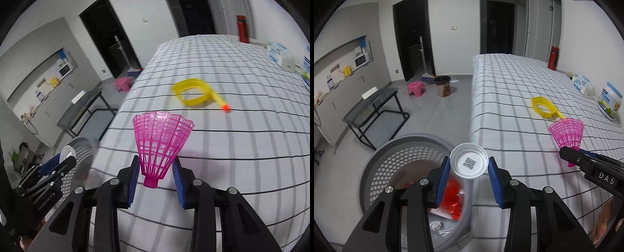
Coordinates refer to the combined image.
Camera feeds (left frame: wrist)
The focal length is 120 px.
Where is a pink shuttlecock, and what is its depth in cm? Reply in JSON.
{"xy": [162, 143], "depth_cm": 10.0}
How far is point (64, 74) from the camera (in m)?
1.769
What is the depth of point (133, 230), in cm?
11.7
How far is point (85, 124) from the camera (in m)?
1.789
